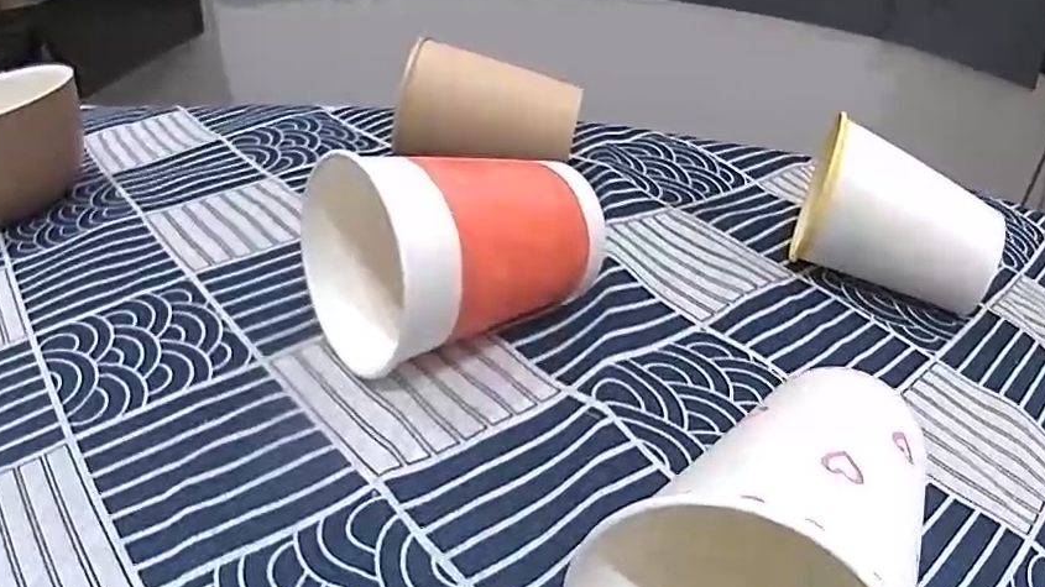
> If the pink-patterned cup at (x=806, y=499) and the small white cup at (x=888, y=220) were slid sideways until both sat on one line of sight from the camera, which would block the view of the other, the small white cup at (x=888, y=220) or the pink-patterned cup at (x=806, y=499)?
The pink-patterned cup.
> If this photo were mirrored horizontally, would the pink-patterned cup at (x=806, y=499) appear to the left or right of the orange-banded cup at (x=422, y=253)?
Left.
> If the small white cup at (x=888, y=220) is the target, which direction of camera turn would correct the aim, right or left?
Right.
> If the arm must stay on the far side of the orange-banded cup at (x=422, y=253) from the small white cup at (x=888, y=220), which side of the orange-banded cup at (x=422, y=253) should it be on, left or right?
Left.
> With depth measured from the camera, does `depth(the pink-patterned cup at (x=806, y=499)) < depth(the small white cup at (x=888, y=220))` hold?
Yes.
